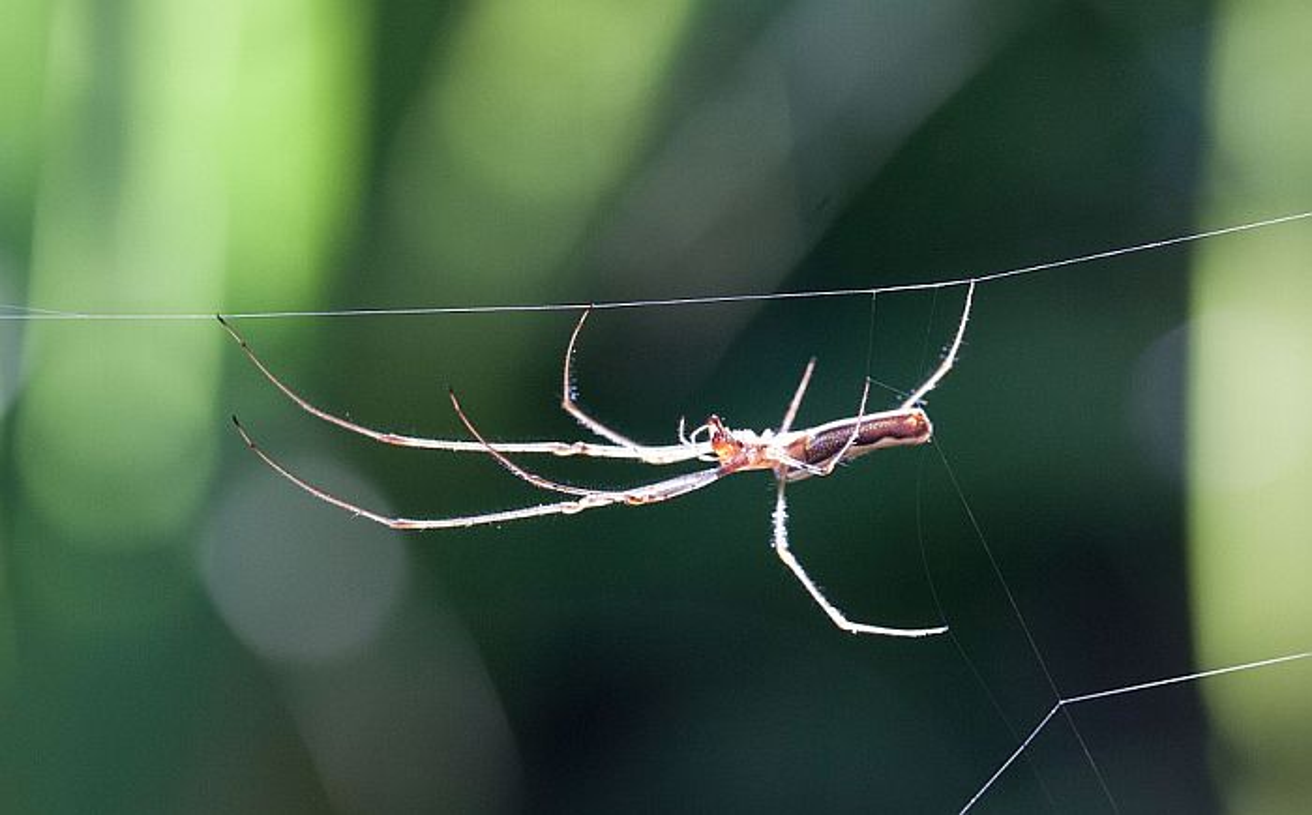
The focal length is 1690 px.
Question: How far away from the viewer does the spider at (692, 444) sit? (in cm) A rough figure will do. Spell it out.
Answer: Eight centimetres

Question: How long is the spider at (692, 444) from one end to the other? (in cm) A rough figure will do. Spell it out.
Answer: Three centimetres

